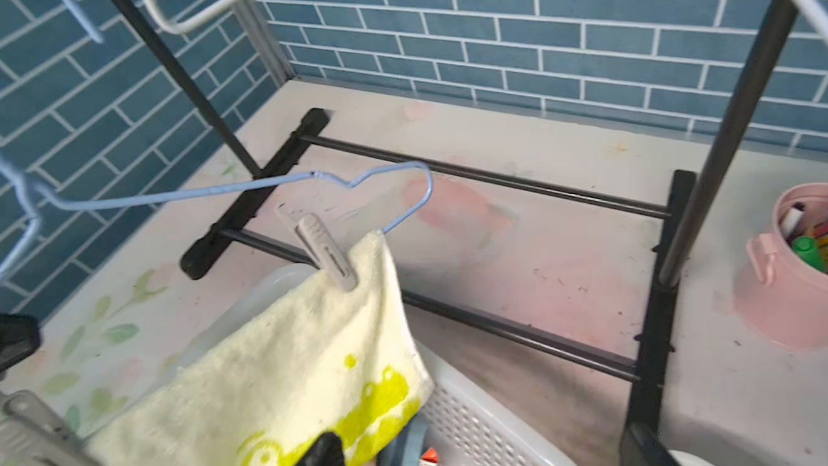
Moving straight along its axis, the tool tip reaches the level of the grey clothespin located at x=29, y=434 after 0.078 metres.
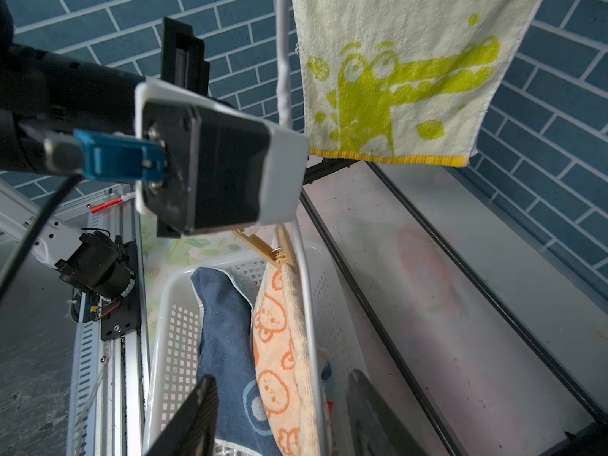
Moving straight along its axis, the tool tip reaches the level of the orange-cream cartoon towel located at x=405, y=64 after 0.291 metres.
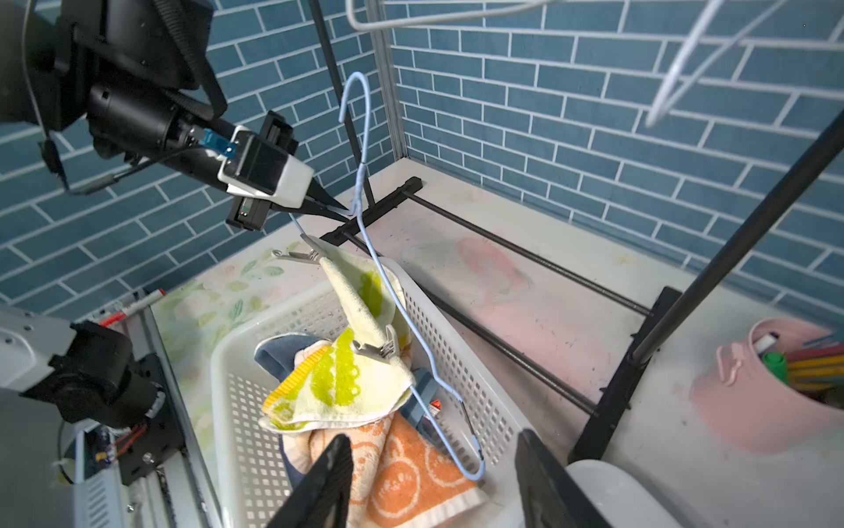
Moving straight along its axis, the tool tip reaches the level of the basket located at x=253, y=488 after 0.112 metres.
